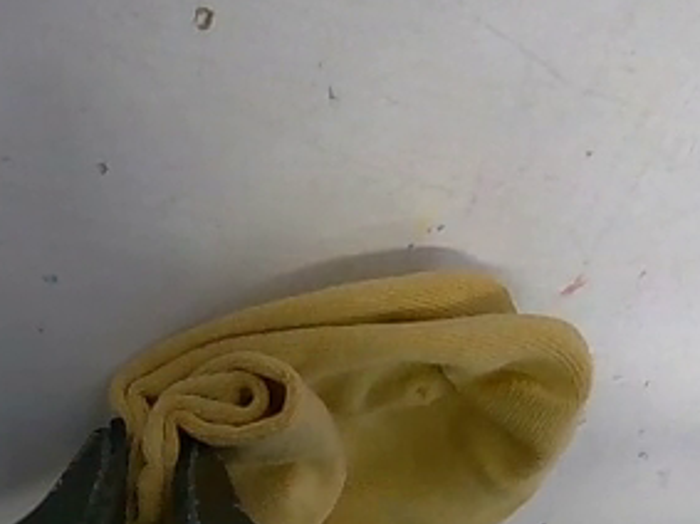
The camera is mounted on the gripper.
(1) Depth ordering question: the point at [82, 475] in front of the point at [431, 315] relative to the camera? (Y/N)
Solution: Y.
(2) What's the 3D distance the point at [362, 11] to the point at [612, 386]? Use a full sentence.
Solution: Going straight from the point at [362, 11] to the point at [612, 386] covers 0.125 m.
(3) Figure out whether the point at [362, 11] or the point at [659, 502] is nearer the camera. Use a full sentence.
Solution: Out of the point at [659, 502] and the point at [362, 11], closest to the camera is the point at [362, 11].
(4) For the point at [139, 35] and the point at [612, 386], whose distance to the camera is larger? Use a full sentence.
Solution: Of the point at [139, 35] and the point at [612, 386], the one sitting further away is the point at [612, 386].
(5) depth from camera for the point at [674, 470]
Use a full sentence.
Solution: In this image, the depth of the point at [674, 470] is roughly 0.270 m.
